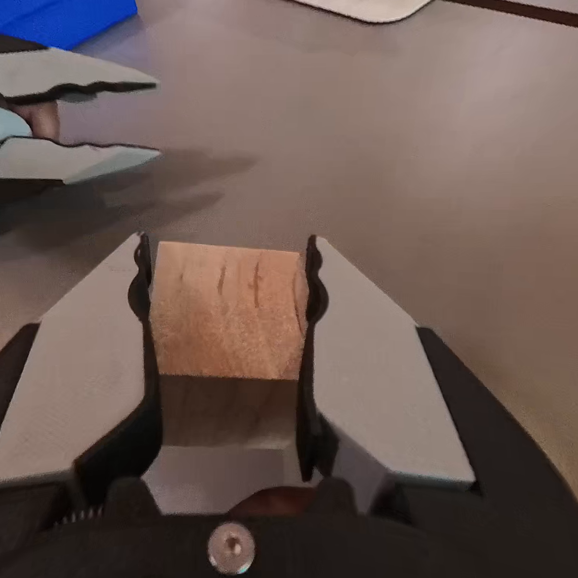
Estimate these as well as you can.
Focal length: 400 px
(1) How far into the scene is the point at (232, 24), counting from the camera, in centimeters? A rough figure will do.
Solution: About 42 centimeters
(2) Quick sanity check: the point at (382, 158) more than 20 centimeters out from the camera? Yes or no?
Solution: Yes
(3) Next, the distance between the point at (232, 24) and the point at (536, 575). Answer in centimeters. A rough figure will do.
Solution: About 49 centimeters
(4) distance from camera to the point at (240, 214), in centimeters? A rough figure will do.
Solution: About 27 centimeters
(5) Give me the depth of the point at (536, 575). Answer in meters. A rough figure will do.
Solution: About 0.06 meters
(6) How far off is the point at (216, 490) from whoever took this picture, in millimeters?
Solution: About 187 millimeters
